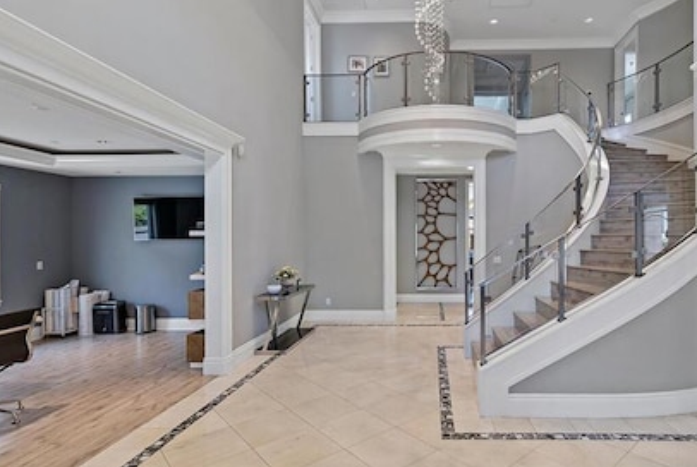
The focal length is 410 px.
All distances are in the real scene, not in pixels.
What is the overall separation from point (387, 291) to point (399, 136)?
2.76 metres

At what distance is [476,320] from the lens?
16.5ft

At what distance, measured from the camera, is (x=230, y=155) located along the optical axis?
5210 mm

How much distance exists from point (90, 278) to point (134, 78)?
5750mm

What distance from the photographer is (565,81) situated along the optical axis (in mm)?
7495

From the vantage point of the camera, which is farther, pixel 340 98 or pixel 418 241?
pixel 418 241

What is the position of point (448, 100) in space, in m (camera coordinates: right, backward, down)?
(1.74, -6.60, -2.23)

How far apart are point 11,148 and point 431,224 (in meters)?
7.25

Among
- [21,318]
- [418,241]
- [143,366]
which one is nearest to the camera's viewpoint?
[21,318]

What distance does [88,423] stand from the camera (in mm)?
4091

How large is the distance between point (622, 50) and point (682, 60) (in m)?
2.30

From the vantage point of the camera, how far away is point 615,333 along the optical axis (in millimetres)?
3155

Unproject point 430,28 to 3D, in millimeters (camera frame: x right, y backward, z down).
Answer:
(1665, -7728, -3988)

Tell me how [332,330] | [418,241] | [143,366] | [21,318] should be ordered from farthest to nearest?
[418,241] → [332,330] → [143,366] → [21,318]

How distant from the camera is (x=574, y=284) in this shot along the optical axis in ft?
13.6

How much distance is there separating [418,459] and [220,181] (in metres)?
3.68

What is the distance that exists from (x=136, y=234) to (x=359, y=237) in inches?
155

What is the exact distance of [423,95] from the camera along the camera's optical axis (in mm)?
6897

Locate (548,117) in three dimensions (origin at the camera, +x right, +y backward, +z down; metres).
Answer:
(3.65, -6.80, -2.09)

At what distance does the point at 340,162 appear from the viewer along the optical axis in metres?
7.60

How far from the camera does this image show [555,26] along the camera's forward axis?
324 inches

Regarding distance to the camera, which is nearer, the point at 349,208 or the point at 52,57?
the point at 52,57
